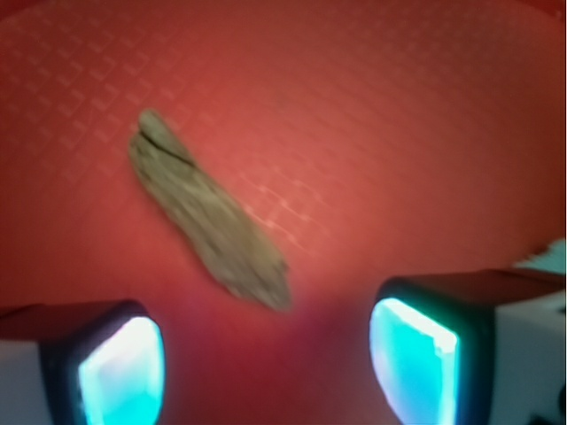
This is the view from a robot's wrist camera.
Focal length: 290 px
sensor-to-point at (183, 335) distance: 8.9 centimeters
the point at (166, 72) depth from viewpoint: 10.0 centimeters
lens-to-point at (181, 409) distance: 8.6 centimeters
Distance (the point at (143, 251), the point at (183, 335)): 2.9 centimeters
